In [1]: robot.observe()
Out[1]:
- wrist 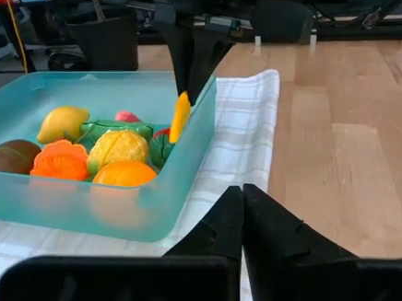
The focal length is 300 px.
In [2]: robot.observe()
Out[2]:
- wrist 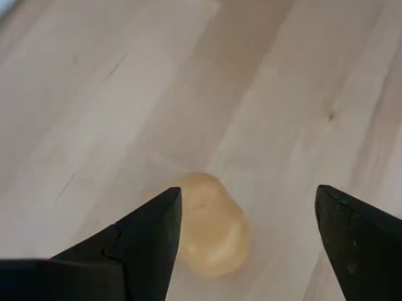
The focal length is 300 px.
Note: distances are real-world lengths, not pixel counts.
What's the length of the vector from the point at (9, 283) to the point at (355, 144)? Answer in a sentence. I'd say 8.9 inches.
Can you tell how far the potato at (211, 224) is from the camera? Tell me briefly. Maybe 5.9 inches.
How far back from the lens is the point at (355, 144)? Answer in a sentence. It's about 8.5 inches away.
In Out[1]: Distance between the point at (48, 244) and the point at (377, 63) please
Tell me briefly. Looks like 19.8 inches.
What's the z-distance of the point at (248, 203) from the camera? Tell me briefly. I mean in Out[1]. Estimated at 3.5 inches.
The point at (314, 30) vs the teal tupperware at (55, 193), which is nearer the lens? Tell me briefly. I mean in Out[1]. Should be the teal tupperware at (55, 193).
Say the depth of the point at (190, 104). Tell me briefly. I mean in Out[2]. 7.8 inches or so.
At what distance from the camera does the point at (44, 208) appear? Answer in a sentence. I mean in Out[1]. The camera is 9.3 inches from the point at (44, 208).
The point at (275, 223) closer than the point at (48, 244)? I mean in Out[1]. yes
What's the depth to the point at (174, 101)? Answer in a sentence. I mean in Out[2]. The camera is 7.8 inches from the point at (174, 101).
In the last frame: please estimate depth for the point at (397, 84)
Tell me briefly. About 9.2 inches.
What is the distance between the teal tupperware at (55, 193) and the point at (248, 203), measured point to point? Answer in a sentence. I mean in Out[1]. They're about 6.9 inches apart.
